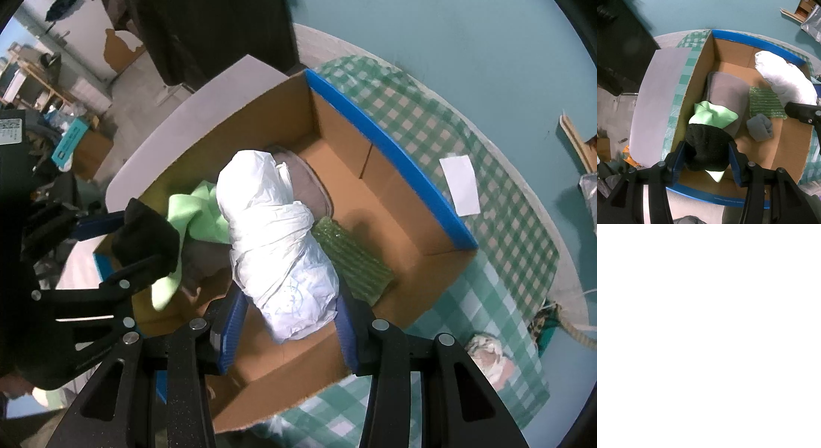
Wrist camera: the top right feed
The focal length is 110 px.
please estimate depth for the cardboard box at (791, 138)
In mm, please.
About 177 mm
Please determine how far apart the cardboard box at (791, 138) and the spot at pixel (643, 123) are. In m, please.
About 0.38 m
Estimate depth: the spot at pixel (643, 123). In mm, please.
About 262 mm
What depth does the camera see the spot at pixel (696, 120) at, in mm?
About 163 mm
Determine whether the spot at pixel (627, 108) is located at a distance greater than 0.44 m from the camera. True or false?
True
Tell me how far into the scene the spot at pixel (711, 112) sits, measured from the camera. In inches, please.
About 8 in
